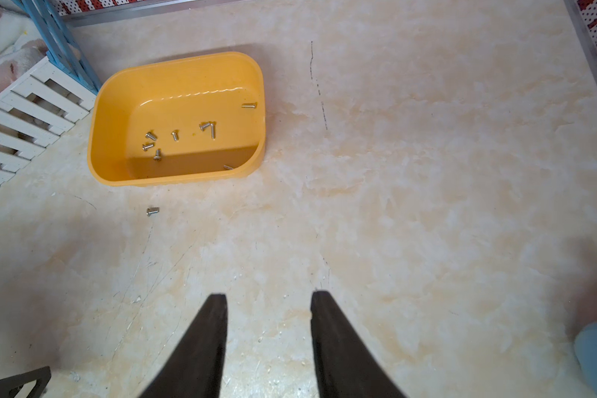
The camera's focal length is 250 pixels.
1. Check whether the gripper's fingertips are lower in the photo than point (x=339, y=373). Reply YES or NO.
NO.
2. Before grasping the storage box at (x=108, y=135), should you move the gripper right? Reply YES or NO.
NO.
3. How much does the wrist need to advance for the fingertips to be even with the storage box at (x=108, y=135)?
11.5 in.
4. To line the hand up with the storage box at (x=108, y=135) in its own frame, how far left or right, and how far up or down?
Left by 9.2 in, down by 1.5 in.
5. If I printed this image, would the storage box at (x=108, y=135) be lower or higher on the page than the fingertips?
Higher.
